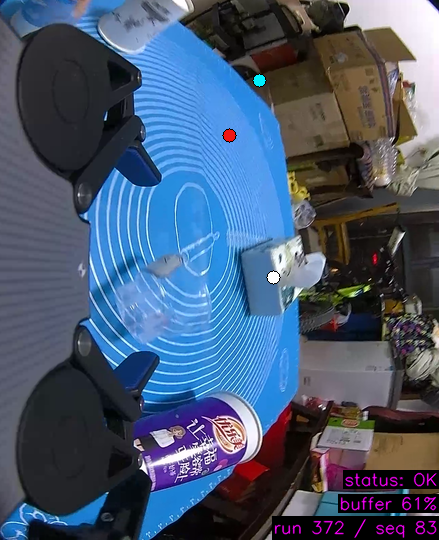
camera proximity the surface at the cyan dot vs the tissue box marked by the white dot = tissue box marked by the white dot
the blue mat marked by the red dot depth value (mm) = 339
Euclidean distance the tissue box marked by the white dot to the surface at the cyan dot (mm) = 1007
